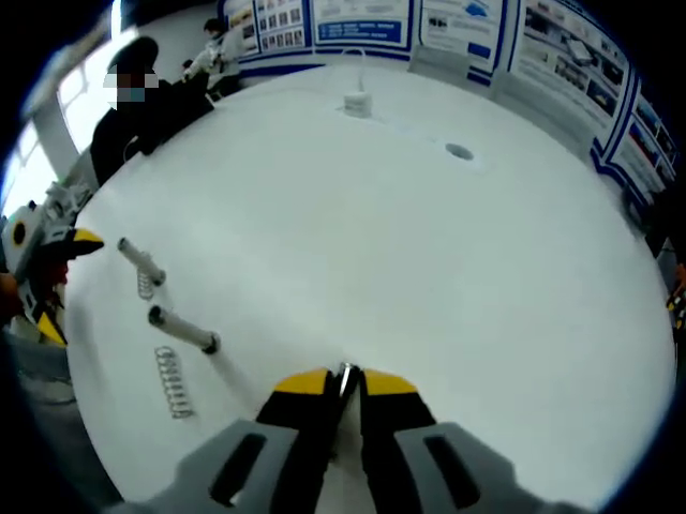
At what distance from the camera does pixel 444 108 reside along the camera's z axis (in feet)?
1.170

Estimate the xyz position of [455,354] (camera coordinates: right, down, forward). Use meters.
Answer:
(0.069, 0.058, 0.125)

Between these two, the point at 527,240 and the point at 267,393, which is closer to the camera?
the point at 267,393

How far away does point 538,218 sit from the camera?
0.624ft

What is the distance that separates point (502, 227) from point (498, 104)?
28.14 inches

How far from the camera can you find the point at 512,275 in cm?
15.3

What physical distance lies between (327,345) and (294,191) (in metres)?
0.145

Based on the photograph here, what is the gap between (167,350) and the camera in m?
0.123

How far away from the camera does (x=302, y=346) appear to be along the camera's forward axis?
0.428 feet

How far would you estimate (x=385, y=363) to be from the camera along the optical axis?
124mm

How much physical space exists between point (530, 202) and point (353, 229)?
0.756 feet

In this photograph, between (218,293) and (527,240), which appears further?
(527,240)

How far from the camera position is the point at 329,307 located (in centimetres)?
14.4

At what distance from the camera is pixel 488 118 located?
0.365m

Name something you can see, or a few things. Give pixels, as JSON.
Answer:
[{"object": "person", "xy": [134, 102]}]

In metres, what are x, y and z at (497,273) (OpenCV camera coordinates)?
(0.123, 0.007, 0.154)

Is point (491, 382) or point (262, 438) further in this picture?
point (491, 382)

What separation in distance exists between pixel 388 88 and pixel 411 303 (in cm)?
54.3
